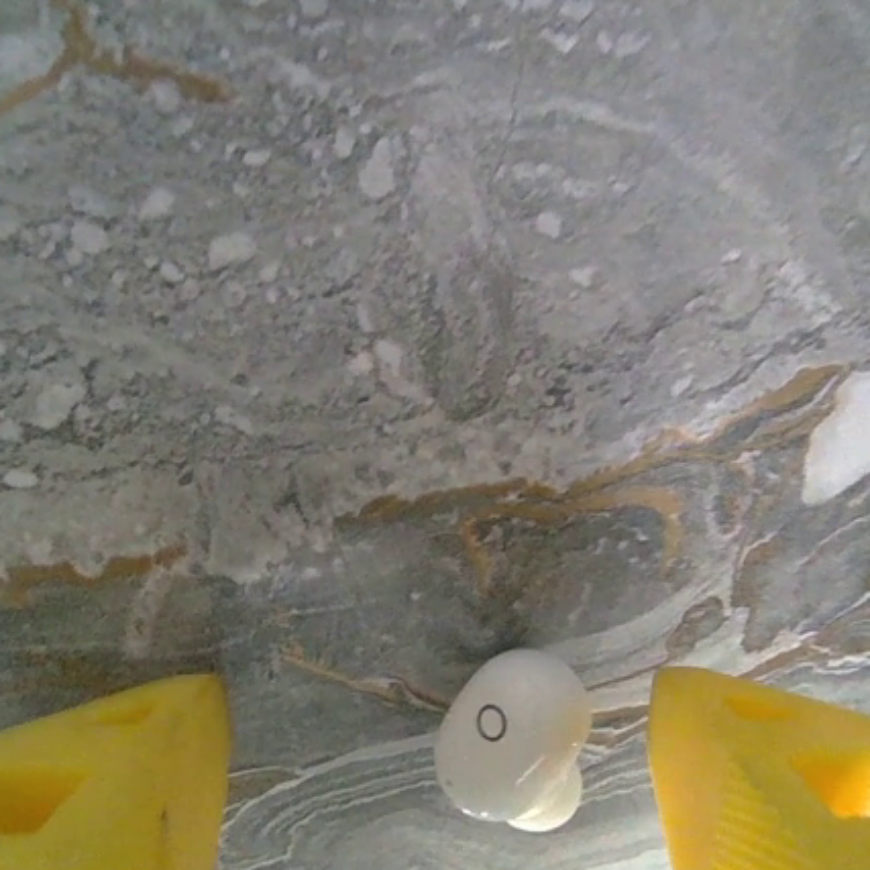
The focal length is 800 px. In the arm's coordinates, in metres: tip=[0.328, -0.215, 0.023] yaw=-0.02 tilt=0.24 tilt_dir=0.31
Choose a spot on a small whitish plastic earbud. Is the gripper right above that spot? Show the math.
Small whitish plastic earbud: pixel (516, 728)
Where the gripper would land: (420, 668)
Error right in the image: about 0.010 m
Error up in the image: about -0.003 m
Image right, in the arm's axes = (cos(yaw), sin(yaw)) = (cos(-0.02), sin(-0.02)) = (1.000, -0.020)
Image up, in the arm's axes = (-sin(yaw), cos(yaw)) = (0.020, 1.000)
Move = error right * image right + error up * image up = 0.010 * (1.000, -0.020) + (-0.003) * (0.020, 1.000) = (0.010, -0.003) m
Target = tip + move = (0.328, -0.215) + (0.010, -0.003) = (0.338, -0.218) m
Distance to move = sqrt(0.010^2 + (-0.003)^2) = 0.010 m
Lined up (within 0.02 m)? 0.010 < 0.02, so yes
